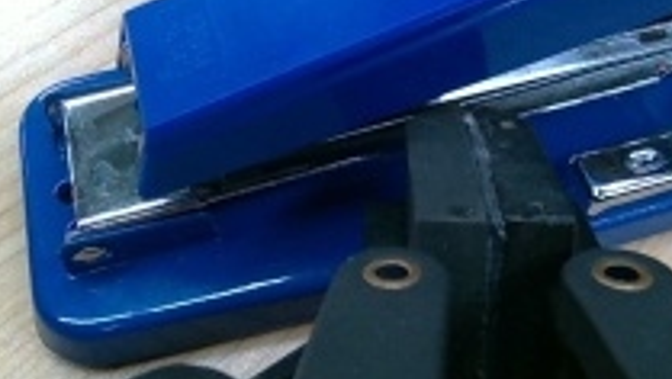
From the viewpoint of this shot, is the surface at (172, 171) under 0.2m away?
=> Yes
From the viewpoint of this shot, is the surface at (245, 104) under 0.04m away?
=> No
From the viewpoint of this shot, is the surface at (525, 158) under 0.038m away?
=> No
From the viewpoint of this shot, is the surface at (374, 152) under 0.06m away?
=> No
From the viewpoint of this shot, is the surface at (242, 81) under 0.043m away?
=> No
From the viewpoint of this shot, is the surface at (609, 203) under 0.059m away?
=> No
